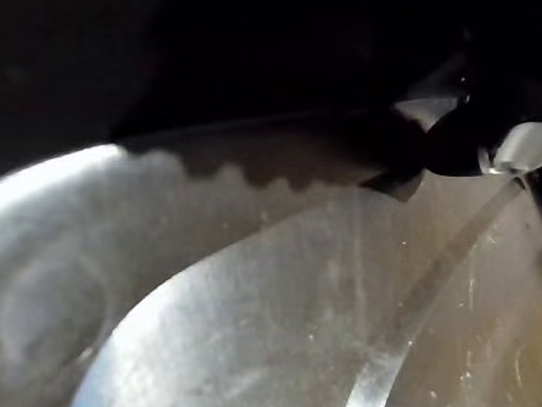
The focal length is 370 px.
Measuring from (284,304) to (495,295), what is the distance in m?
0.07

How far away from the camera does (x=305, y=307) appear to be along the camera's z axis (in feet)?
0.23

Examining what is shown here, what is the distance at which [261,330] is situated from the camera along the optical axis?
0.07 meters

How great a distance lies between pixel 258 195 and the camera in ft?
0.23

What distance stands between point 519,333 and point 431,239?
0.05 metres

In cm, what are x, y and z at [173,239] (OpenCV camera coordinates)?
(-1.6, 0.6, 6.2)

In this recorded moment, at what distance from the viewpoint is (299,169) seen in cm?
7.6

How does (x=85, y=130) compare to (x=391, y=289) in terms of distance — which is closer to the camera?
(x=85, y=130)

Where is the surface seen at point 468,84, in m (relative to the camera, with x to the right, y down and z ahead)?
(0.035, -0.021, 0.064)

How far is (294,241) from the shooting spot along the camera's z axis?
7.4cm

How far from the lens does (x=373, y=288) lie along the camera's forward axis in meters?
0.08

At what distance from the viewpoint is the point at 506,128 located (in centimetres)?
5.9

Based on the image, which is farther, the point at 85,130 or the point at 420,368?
the point at 420,368

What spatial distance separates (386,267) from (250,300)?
3.6cm

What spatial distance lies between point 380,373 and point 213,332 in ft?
0.13

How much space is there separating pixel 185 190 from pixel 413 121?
0.06 m

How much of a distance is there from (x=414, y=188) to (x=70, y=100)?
0.08 meters

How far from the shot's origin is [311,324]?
0.07m

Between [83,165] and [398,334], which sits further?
[398,334]

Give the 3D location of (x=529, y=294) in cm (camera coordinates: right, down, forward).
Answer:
(8.6, 3.0, 11.4)

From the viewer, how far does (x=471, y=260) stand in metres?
0.10
